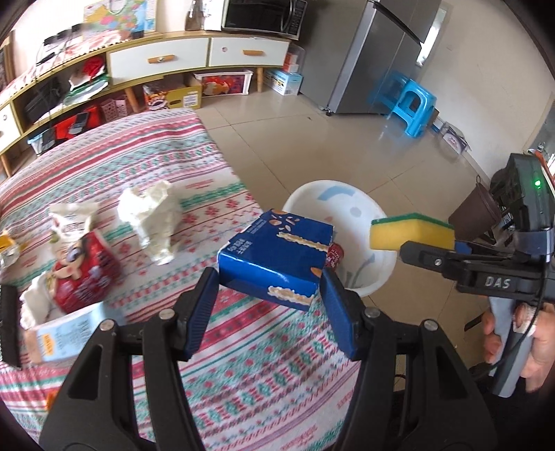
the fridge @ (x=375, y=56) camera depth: 852 mm
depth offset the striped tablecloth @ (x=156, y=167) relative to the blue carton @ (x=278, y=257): 147 mm
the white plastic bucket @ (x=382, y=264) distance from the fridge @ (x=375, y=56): 1238 mm
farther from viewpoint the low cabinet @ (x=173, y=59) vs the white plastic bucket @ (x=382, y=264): the low cabinet
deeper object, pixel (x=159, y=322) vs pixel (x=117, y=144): pixel (x=117, y=144)
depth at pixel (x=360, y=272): 354 mm
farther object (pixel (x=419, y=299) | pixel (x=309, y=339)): pixel (x=419, y=299)
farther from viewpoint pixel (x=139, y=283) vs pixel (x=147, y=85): pixel (x=147, y=85)
